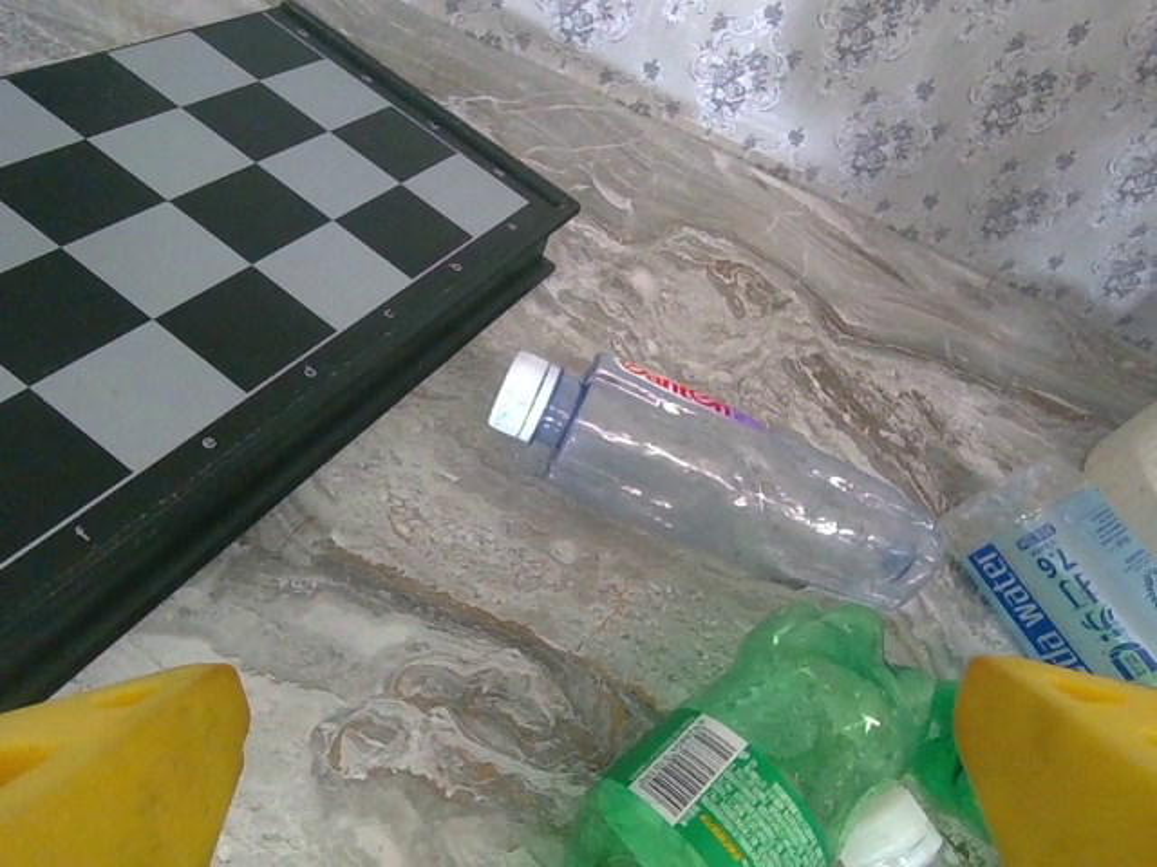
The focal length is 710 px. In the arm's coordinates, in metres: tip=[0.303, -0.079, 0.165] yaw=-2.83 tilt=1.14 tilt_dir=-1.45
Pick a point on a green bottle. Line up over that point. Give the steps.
Green bottle: pixel (752, 777)
Spot straight below the gripper: (406, 850)
Error right in the picture ≈ 0.079 m
Error up in the picture ≈ 0.013 m
Picture right, in the arm's axes = (cos(yaw), sin(yaw)) = (cos(-2.83), sin(-2.83)) = (-0.952, -0.307)
Picture up, in the arm's axes = (-sin(yaw), cos(yaw)) = (0.307, -0.952)
Move = error right · picture right + error up · picture up = 0.079 · (-0.952, -0.307) + 0.013 · (0.307, -0.952) = (-0.071, -0.037) m
New position = tip + move = (0.303, -0.079) + (-0.071, -0.037) = (0.232, -0.116) m
Distance to move = √((-0.071)² + (-0.037)²) = 0.080 m
Already lined up (within 0.02 m)? 0.080 ≥ 0.02, so no
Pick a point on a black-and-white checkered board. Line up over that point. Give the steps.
Black-and-white checkered board: pixel (223, 197)
Spot straight below the gripper: (406, 850)
Error right in the picture ≈ -0.107 m
Error up in the picture ≈ 0.199 m
Picture right, in the arm's axes = (cos(yaw), sin(yaw)) = (cos(-2.83), sin(-2.83)) = (-0.952, -0.307)
Picture up, in the arm's axes = (-sin(yaw), cos(yaw)) = (0.307, -0.952)
Move = error right · picture right + error up · picture up = -0.107 · (-0.952, -0.307) + 0.199 · (0.307, -0.952) = (0.163, -0.157) m
New position = tip + move = (0.303, -0.079) + (0.163, -0.157) = (0.466, -0.236) m
Distance to move = √(0.163² + (-0.157)²) = 0.226 m
Already lined up (within 0.02 m)? 0.226 ≥ 0.02, so no
